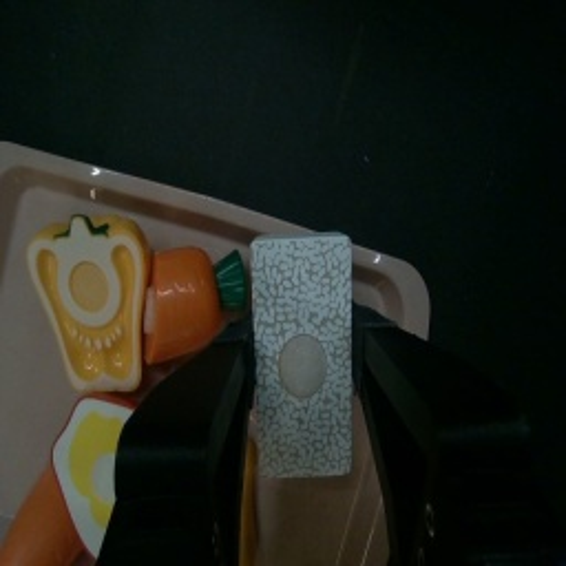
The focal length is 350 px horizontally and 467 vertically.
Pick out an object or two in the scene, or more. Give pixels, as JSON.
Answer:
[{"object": "tray", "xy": [379, 284]}]

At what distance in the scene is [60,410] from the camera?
16.9cm

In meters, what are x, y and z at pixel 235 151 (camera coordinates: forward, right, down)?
(0.171, -0.024, -0.048)

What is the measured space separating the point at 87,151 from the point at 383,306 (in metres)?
0.16

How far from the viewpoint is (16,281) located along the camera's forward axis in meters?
0.17

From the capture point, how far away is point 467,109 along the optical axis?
0.559 ft

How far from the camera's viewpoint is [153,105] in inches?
6.74

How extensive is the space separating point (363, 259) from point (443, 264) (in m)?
0.04

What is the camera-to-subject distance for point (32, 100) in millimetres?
173

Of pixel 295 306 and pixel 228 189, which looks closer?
pixel 295 306

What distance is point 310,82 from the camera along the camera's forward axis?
0.559 ft

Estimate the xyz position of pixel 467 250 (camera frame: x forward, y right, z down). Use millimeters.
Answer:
(172, 91, -11)

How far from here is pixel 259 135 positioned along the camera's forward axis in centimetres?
17.1

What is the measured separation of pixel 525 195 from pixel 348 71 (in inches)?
3.91

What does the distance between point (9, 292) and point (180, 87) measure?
0.372ft

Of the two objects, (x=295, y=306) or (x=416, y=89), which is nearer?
(x=295, y=306)

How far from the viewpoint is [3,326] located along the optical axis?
0.558ft
